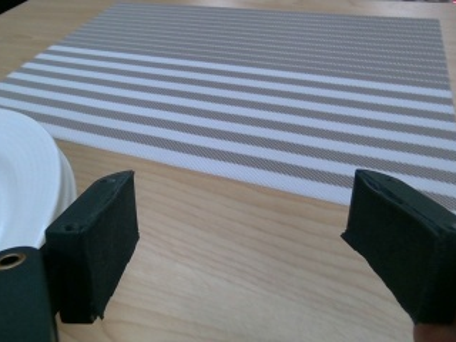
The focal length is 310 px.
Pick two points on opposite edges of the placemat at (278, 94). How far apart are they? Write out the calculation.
Real span ≈ 44.8 cm
Edge pixels: (31, 59), (454, 120)
Span in pixels = √((454 - 31)² + (120 - 59)²) = 427 px
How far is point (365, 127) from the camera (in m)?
0.245
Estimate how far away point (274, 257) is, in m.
0.182
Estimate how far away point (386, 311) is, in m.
0.158
